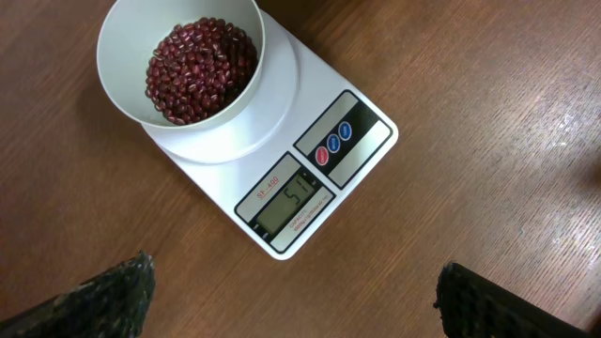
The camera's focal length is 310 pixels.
Euclidean distance to the scale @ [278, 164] from fingertips:
0.165 m
the bowl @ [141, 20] horizontal side vs hand:
left
the bowl depth (from camera):
0.221 m
vertical aim offset for the bowl, gripper frame:
up by 0.073 m
